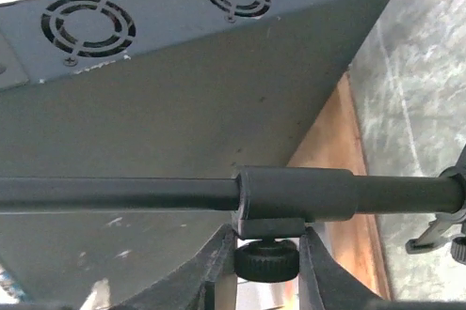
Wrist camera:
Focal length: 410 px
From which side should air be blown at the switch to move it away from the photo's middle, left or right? right
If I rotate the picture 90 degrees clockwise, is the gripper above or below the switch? below
